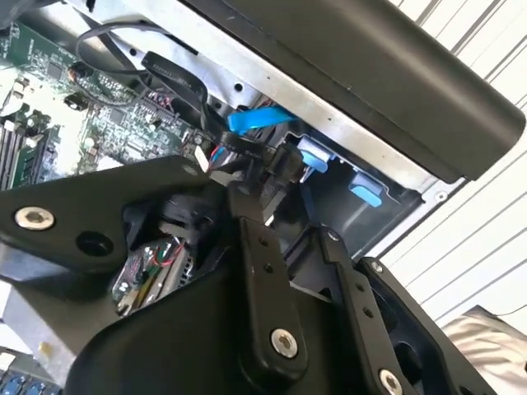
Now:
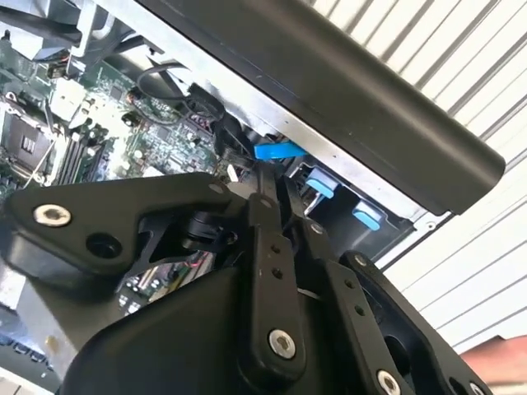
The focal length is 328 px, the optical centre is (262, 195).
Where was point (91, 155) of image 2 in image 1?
[32, 146]
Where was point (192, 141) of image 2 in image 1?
[151, 123]
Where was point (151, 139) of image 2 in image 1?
[104, 124]
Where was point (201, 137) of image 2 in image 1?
[162, 119]
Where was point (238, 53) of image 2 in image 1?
out of view
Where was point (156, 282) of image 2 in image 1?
[125, 285]
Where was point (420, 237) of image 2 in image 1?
[428, 210]
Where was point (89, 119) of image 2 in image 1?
[25, 105]
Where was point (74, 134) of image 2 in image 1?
[7, 122]
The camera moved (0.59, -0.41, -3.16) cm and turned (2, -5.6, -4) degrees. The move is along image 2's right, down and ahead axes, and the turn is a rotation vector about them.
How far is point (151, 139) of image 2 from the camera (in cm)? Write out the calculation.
In image 1: (104, 124)
Lens distortion: small
Corrected for the turn = (104, 124) rotated by (-2, 5.6, 4) degrees = (147, 129)
Shift in y = 129 - 139 = -10 px
Pixels from centre = 129 - 195 = -66 px
Depth = (focal length * move down - pixels from centre * move ahead) / shift = (328 * (-0.41) - (-66) * (-3.16)) / (-10) = (-134.48 - 208.56) / (-10) = -343.04 / (-10) = 34.3 cm
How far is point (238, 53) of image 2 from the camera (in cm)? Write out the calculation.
In image 1: out of view, so can't triangulate
Estimated depth ≈ 14.2 cm
